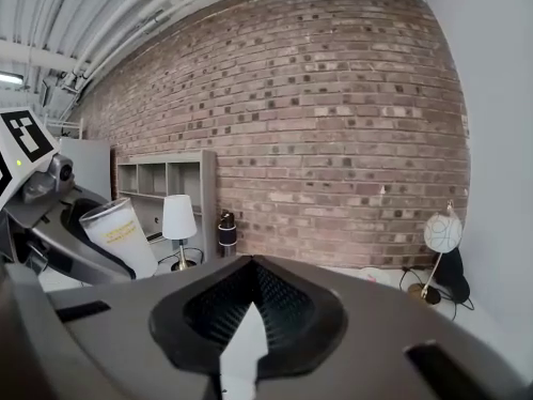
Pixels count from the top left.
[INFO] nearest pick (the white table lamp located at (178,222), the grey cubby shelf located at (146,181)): the white table lamp
